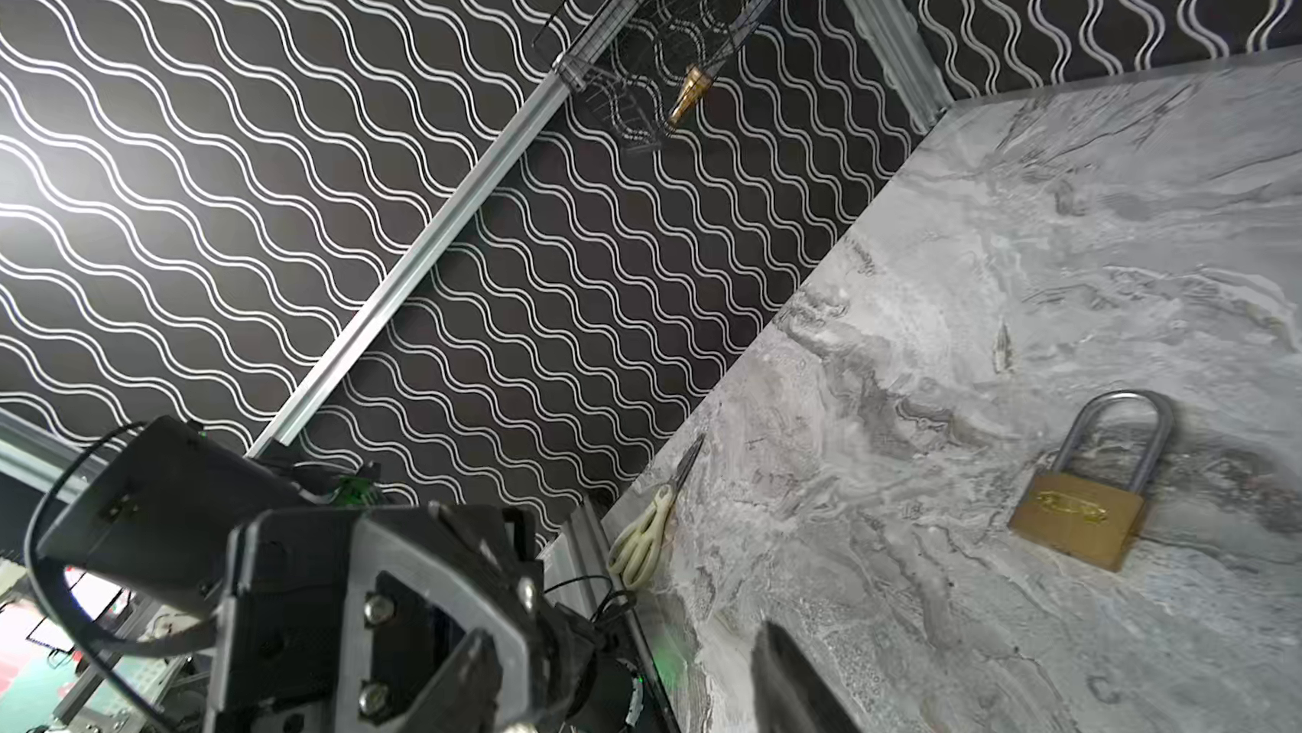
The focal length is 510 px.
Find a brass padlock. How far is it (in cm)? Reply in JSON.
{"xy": [1075, 514], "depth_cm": 31.7}
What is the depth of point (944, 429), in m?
0.428
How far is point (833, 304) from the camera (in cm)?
62.1
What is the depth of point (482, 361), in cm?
66.7
